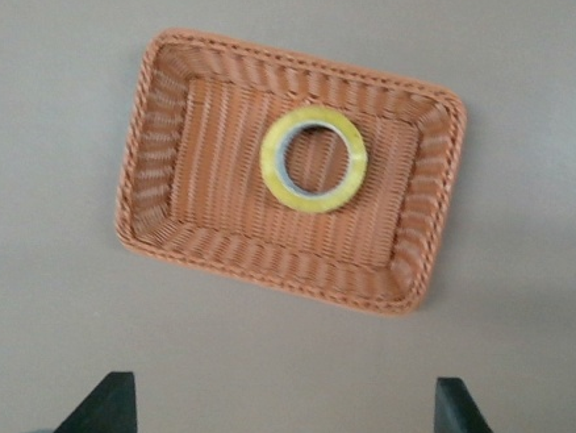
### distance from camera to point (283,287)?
21.8 in.

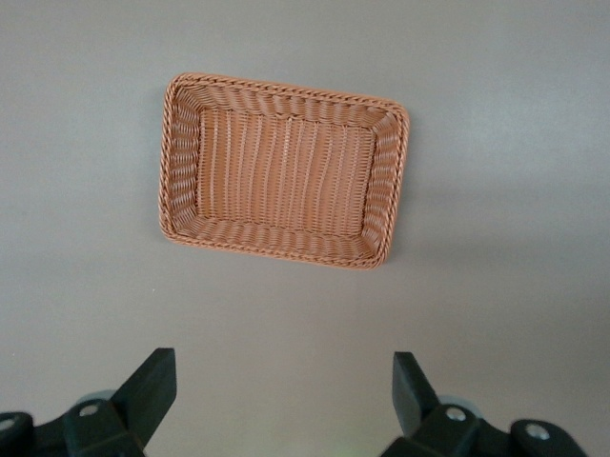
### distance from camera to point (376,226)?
22.0 in.

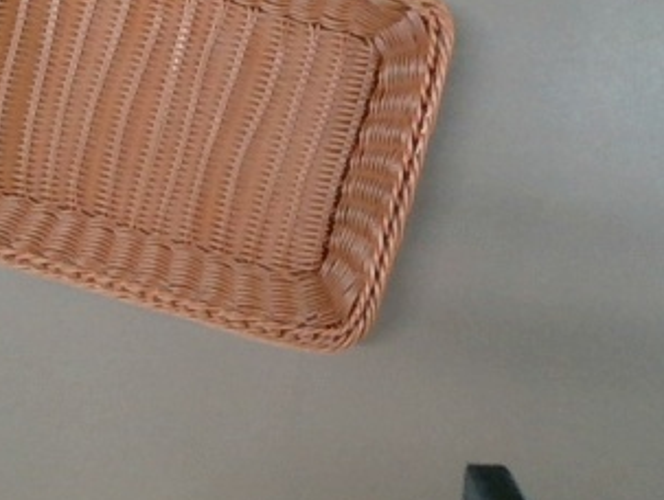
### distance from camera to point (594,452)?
25.8 in.

